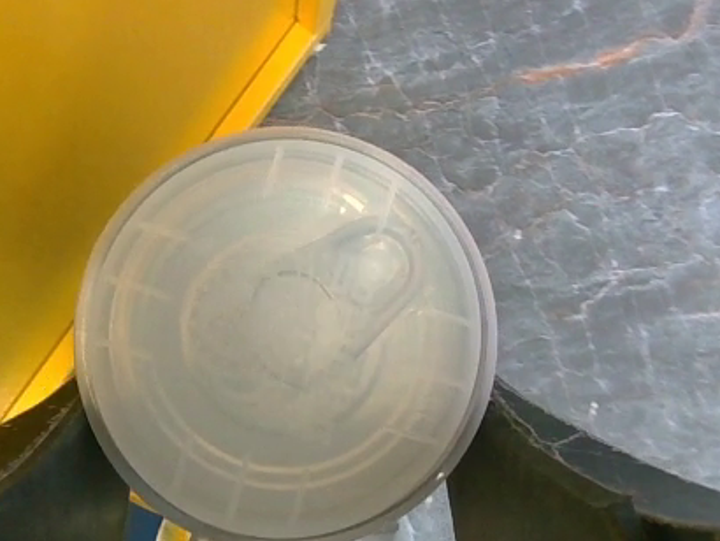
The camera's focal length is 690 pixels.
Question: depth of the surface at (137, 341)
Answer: roughly 0.103 m

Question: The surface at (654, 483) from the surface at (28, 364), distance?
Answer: roughly 0.191 m

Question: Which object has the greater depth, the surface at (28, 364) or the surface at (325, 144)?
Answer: the surface at (28, 364)

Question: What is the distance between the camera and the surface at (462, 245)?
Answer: roughly 0.114 m

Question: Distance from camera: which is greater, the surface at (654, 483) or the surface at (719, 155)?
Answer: the surface at (719, 155)

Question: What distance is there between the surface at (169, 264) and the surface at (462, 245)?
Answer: roughly 0.047 m

